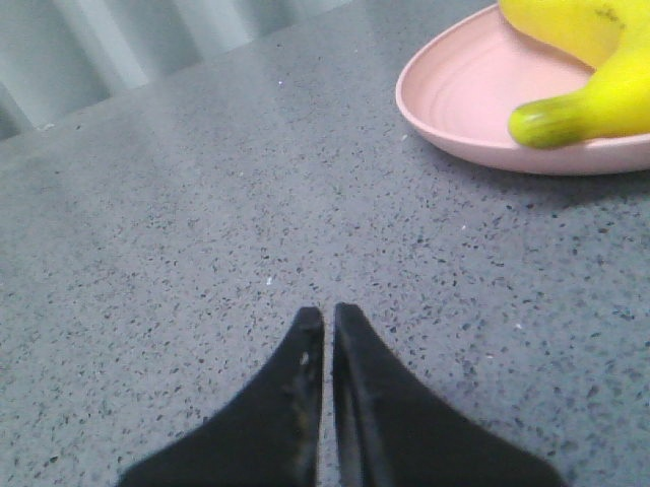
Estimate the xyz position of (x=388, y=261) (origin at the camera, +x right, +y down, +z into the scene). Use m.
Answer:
(0.026, 0.016, 0.209)

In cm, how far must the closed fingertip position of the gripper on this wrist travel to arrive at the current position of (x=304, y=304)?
8.9

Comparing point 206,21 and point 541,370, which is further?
point 206,21

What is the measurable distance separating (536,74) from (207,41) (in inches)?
19.17

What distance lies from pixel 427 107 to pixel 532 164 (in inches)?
4.03

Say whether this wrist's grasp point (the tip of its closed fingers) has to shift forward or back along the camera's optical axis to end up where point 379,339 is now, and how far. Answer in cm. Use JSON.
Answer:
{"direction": "back", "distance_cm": 2.2}

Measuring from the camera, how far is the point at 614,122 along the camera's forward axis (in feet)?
0.56

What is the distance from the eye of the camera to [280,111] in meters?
0.40

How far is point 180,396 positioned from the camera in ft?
0.62

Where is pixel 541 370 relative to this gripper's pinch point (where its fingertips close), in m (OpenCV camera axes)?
(0.064, 0.010, 0.031)

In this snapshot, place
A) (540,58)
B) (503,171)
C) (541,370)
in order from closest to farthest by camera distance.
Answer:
(541,370)
(503,171)
(540,58)

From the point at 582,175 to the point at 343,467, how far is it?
0.15 meters

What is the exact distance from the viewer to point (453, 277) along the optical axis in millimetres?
189

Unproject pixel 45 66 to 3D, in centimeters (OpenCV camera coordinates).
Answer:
(-36.3, -20.3, 65.5)

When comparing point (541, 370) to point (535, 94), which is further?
point (535, 94)

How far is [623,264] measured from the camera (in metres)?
0.17

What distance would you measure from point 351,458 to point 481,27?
314 millimetres

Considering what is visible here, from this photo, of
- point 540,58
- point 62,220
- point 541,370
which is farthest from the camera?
point 62,220

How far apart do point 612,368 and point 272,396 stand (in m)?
0.11

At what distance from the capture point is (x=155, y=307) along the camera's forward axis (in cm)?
23.9

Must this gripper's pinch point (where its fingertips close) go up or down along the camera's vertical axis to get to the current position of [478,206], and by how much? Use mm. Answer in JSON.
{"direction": "up", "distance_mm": 40}

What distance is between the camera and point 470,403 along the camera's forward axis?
0.484ft

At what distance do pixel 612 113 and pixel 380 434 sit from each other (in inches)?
6.05

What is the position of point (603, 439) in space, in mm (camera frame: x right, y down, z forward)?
(70, 55, 128)

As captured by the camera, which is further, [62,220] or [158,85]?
[158,85]

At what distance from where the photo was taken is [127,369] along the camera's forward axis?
8.29 inches

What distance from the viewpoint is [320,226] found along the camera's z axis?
0.25m
